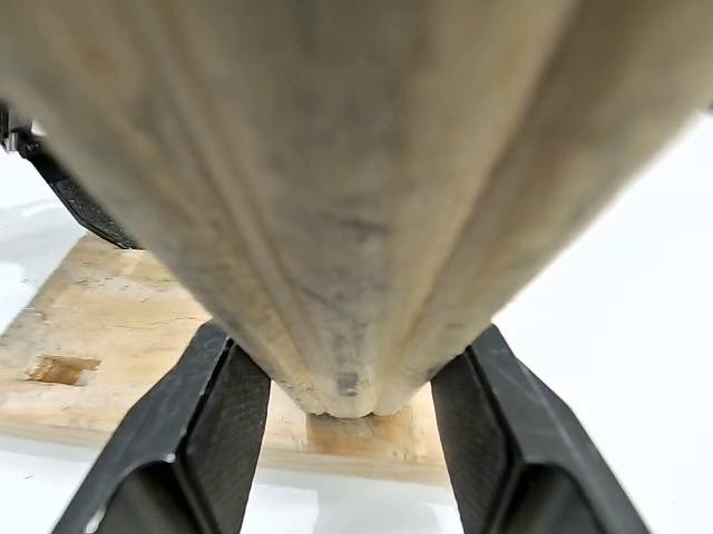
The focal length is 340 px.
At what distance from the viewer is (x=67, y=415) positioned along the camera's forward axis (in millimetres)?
121

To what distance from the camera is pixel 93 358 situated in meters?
0.13

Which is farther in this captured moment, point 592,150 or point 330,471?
point 330,471

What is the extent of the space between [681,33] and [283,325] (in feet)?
0.19

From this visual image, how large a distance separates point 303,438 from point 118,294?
11.5cm

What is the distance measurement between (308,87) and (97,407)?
138mm

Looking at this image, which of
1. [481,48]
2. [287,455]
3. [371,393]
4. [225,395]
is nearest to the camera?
[481,48]

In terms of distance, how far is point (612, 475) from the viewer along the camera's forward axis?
0.175ft

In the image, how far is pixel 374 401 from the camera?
95mm

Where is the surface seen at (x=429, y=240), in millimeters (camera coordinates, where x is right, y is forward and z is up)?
(10, 44, 6)

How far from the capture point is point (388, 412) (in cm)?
10.7

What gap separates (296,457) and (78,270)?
0.517ft

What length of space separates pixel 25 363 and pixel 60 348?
0.68 inches

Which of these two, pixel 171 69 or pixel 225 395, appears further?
pixel 225 395

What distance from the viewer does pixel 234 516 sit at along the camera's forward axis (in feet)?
0.23

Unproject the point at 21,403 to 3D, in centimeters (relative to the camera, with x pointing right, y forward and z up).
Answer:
(-12.9, 13.0, -4.4)

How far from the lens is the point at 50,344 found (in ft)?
0.46

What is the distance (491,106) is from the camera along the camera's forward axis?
0.107ft

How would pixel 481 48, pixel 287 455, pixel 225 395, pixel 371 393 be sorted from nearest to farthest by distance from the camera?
pixel 481 48 < pixel 225 395 < pixel 371 393 < pixel 287 455

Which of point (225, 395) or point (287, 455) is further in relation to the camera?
point (287, 455)

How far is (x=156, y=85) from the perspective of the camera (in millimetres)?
33

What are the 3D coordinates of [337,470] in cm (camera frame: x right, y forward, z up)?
(-0.5, 10.9, -5.8)
